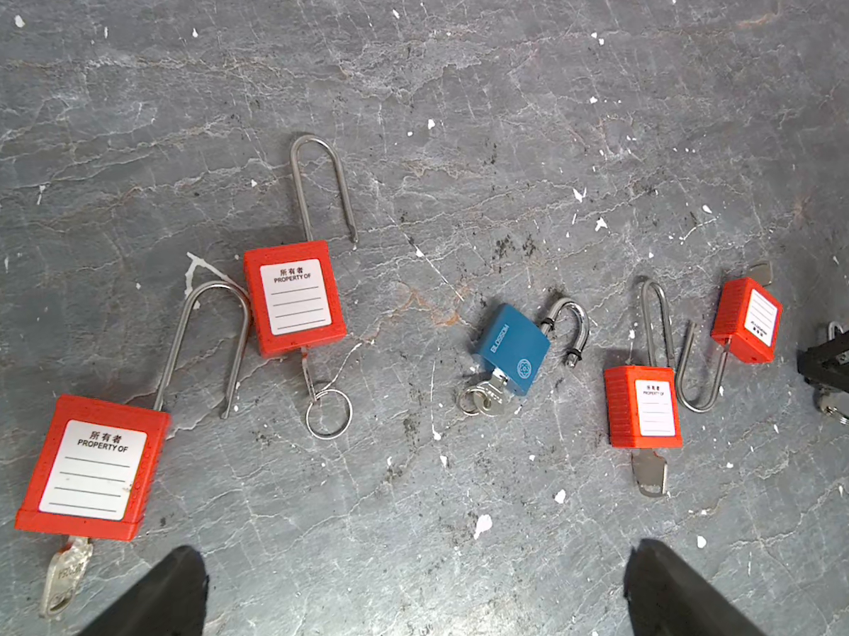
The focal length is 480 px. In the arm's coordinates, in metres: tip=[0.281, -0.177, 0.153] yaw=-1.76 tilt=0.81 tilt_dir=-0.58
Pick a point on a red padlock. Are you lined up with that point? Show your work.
Red padlock: at (91, 469)
Going straight down, the gripper lands at: (300, 502)
Gap right in the image ≈ -0.080 m
Gap up in the image ≈ 0.016 m
Image right, in the arm's axes = (cos(yaw), sin(yaw)) = (cos(-1.76), sin(-1.76)) = (-0.188, -0.982)
Image up, in the arm's axes = (-sin(yaw), cos(yaw)) = (0.982, -0.188)
Move = gap right · image right + gap up · image up = -0.080 · (-0.188, -0.982) + 0.016 · (0.982, -0.188) = (0.031, 0.076) m
New position = tip + move = (0.281, -0.177) + (0.031, 0.076) = (0.312, -0.101) m
Length of the move = √(0.031² + 0.076²) = 0.082 m
Lined up (within 0.02 m)? 0.082 ≥ 0.02, so no
